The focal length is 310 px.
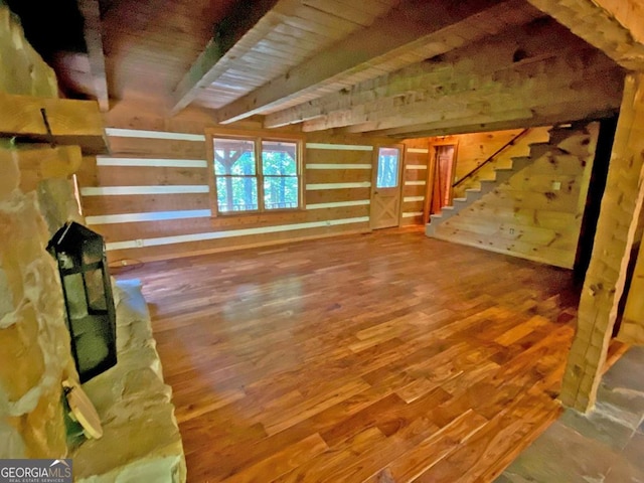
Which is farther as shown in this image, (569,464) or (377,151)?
(377,151)

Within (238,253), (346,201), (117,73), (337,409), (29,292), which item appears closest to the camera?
(29,292)

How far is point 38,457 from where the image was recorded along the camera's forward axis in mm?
943

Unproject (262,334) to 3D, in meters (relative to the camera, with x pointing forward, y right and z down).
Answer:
(2.55, -0.50, 0.78)

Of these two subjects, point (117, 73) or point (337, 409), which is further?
point (117, 73)

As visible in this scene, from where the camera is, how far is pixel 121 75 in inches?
118

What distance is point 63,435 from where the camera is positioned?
3.68 ft

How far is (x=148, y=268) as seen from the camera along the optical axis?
411 centimetres

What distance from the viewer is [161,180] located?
434 cm

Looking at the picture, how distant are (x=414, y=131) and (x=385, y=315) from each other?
394 centimetres

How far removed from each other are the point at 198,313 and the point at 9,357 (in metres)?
2.09

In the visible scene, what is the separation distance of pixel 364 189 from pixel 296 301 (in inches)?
155

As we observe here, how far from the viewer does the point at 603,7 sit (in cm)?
94

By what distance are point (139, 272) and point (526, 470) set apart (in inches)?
166

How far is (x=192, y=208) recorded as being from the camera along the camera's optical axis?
464cm

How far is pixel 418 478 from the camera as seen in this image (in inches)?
54.3

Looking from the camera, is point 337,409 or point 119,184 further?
point 119,184

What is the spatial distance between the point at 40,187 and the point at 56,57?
144 centimetres

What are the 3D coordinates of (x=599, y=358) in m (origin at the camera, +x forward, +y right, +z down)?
(1.68, 1.53, 0.65)

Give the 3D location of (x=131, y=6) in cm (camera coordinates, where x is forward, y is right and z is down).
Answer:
(177, -111, -136)

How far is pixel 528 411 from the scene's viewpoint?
1.79 meters

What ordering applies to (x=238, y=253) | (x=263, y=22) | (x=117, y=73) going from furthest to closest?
(x=238, y=253) > (x=117, y=73) > (x=263, y=22)

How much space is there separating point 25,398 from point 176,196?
398 centimetres
